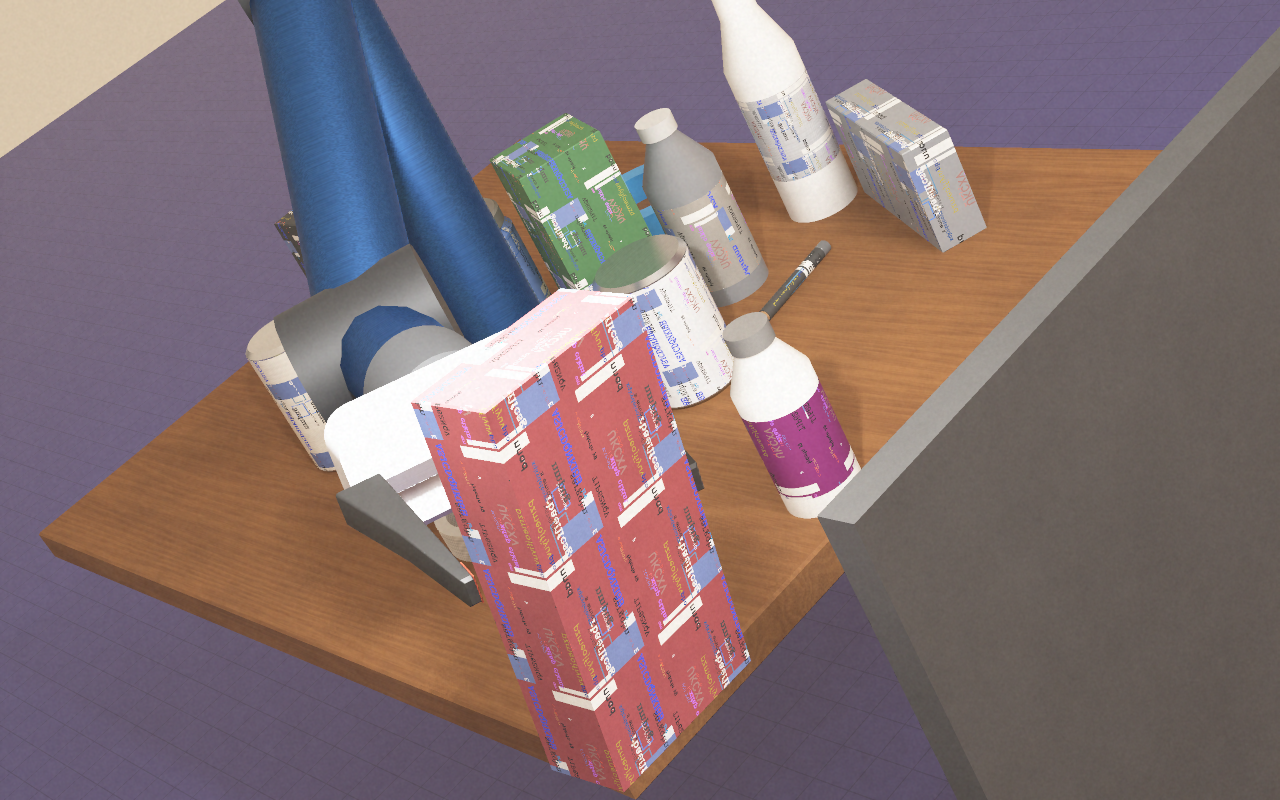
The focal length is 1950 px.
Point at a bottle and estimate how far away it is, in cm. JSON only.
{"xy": [788, 417], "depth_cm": 120.0}
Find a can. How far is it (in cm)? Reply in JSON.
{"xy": [673, 316], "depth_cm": 138.1}
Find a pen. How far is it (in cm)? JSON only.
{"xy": [796, 279], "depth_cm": 149.5}
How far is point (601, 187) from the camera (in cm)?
143.7
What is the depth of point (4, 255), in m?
4.800
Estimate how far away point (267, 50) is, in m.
1.045
